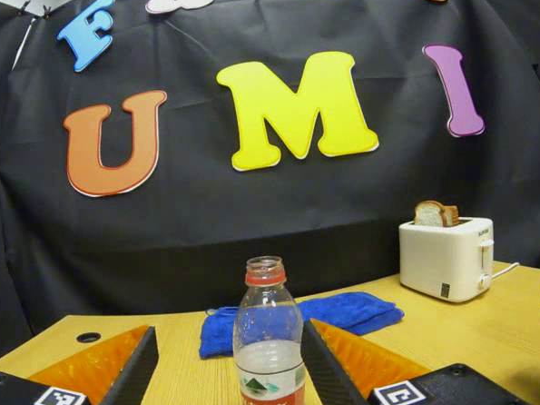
Give the depth of the surface at column 117, row 274 relative to the camera.
[a] 109.6 inches [b] 50.2 inches [c] 10.5 inches [d] 23.0 inches

[d]

Give the depth of the surface at column 207, row 34 relative to the camera.
[a] 8.9 inches [b] 25.5 inches [c] 15.0 inches

[b]

Give the depth of the surface at column 422, row 289 relative to the camera.
[a] 33.0 inches [b] 19.7 inches

[b]

Give the depth of the surface at column 401, row 276 relative to the camera.
[a] 16.1 inches [b] 22.7 inches

[b]

Give the depth of the surface at column 122, row 168 relative to the camera.
[a] 14.8 inches [b] 23.8 inches

[b]

